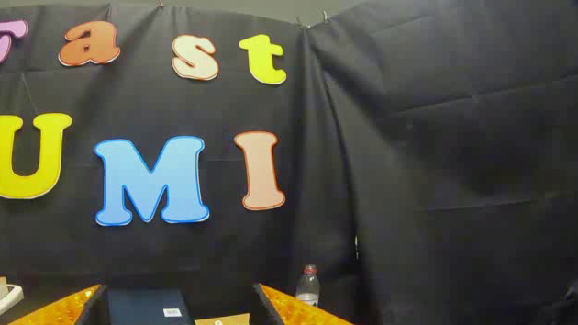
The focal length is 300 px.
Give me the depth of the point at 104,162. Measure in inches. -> Around 30.3 inches.
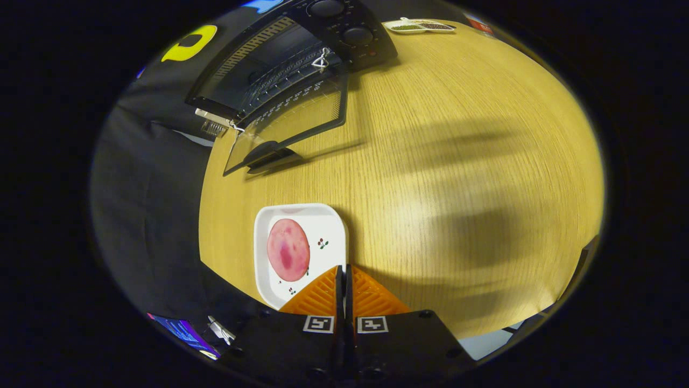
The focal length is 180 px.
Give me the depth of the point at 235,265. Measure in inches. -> Around 11.1 inches.
